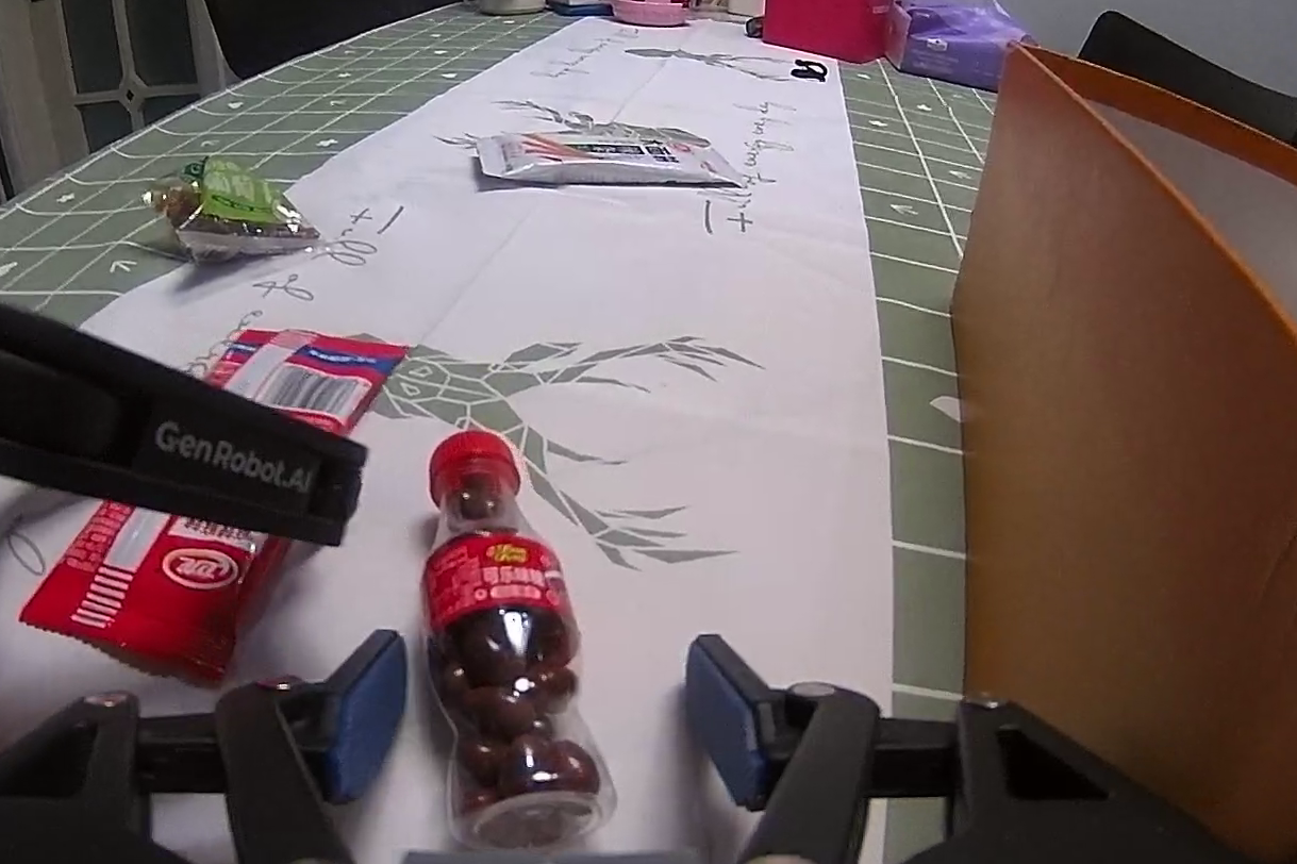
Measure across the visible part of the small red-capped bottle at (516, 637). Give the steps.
Actual size: about 2.5 cm
Edge pixels: (429, 651), (575, 629)
Apparent size = sqrt((575 - 429)^2 + (651 - 629)^2) = 148 px
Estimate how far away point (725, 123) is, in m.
0.482
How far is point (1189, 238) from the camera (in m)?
0.087
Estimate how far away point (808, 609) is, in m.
0.181
